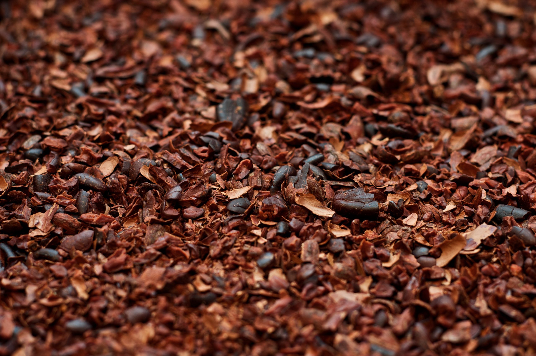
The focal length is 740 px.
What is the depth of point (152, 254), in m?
0.272
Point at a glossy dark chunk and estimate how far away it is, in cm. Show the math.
Location: (355, 204)
Edge pixels: (333, 200), (379, 207)
Apparent span = √((379 - 333)² + (207 - 200)²) = 47 px
Real span ≈ 1.8 cm
Distance from the camera = focal length · real span / apparent span = 740 · 1.8 / 47 = 28.3 cm
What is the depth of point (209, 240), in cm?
27.9
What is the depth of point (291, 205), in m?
0.290
